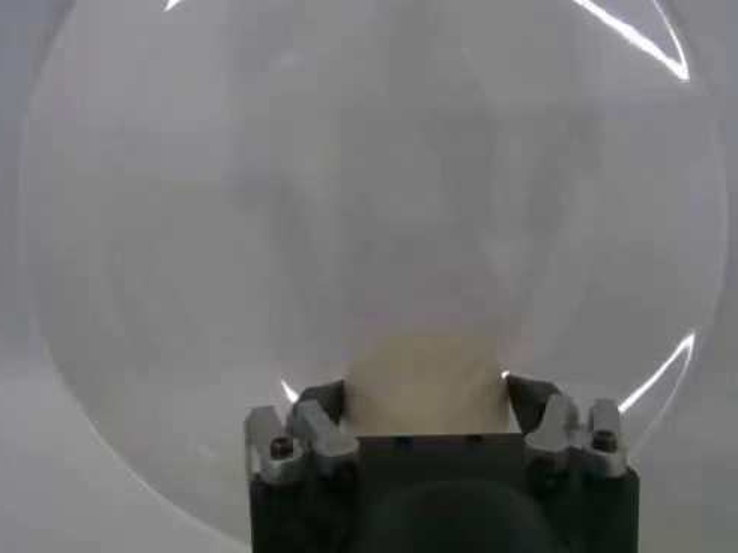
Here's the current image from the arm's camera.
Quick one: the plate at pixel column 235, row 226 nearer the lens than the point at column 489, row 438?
No
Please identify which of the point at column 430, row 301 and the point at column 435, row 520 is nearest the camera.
The point at column 435, row 520
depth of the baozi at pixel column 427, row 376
About 229 mm
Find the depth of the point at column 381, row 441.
About 163 mm
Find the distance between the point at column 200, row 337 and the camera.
About 241 mm
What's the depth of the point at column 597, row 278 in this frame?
About 235 mm
